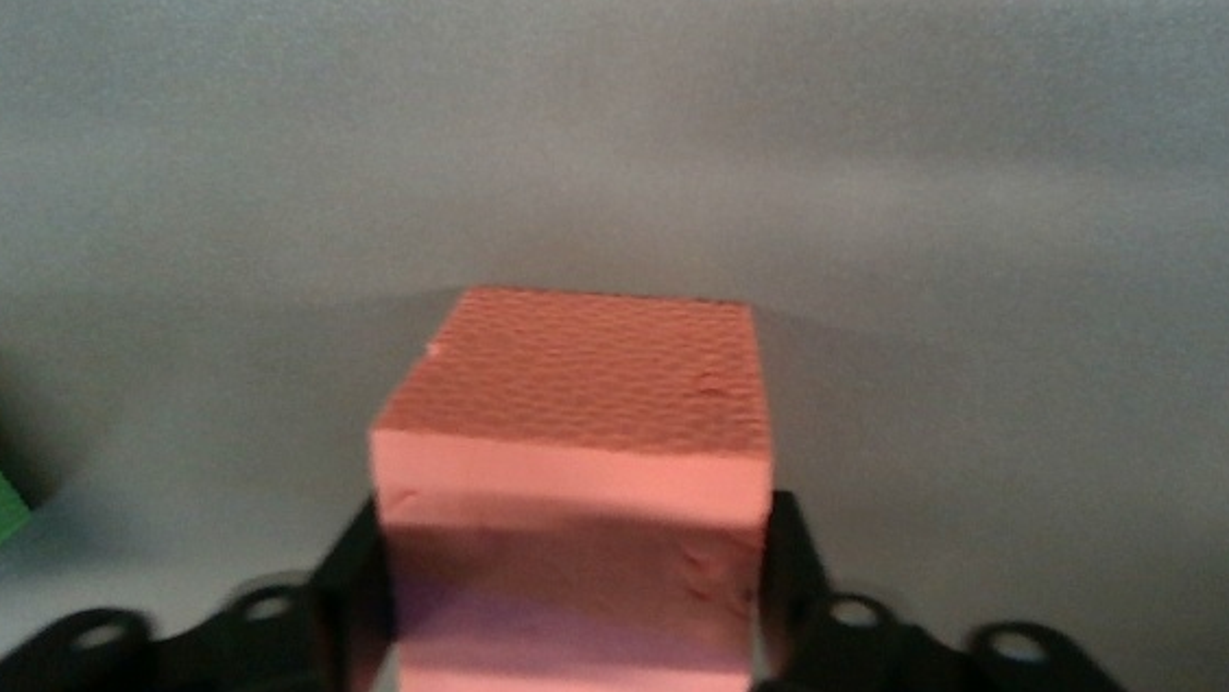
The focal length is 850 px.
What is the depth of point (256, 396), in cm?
19.3
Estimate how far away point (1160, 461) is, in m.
0.18
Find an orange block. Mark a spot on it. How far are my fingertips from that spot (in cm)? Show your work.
Where the fingertips would meet: pixel (584, 554), depth ≈ 16.4 cm
Orange block: pixel (570, 455), depth ≈ 12.4 cm
Forward = object depth − fingertip depth = 12.4 − 16.4 = -4.0 cm
Right of the fingertips ≈ 0.1 cm
Down from the fingertips ≈ -3.0 cm
Straight-line distance = √(forward² + right² + down²) = √((-4.0)² + 0.1² + (-3.0)²) = 5.0 cm
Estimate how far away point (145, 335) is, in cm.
19.0
